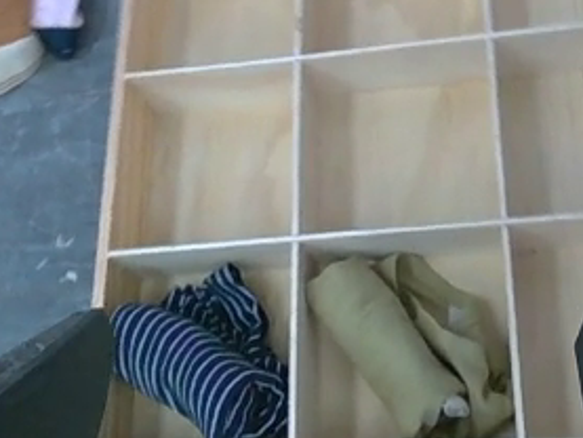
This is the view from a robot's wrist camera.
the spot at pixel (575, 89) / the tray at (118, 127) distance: 269 millimeters.
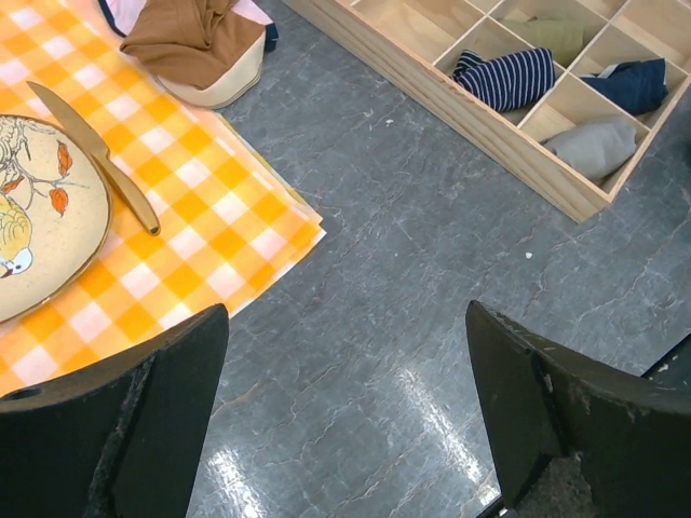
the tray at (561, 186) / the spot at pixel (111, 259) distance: 429 millimeters.
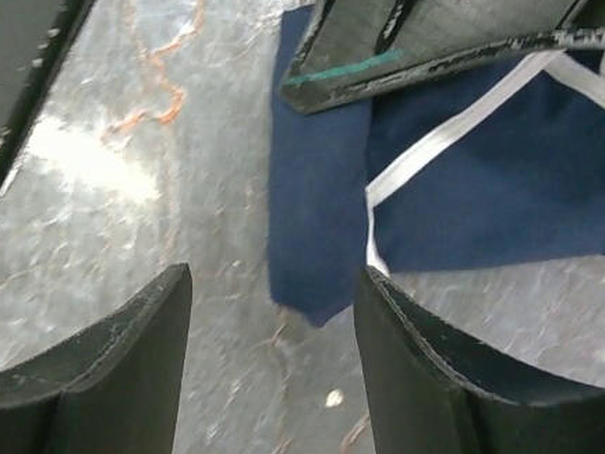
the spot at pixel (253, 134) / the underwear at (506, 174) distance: 94 millimeters.
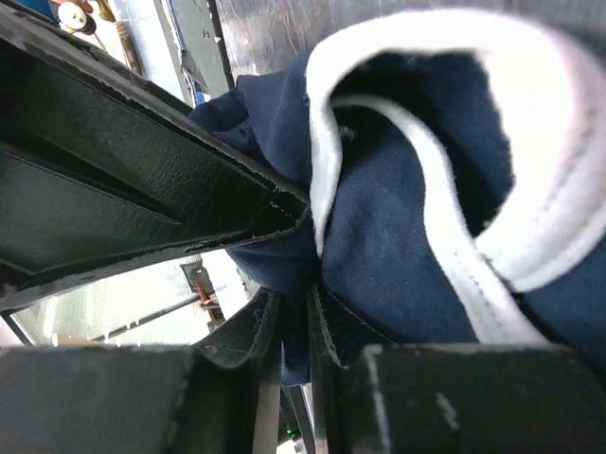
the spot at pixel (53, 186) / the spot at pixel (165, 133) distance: 28 millimeters.
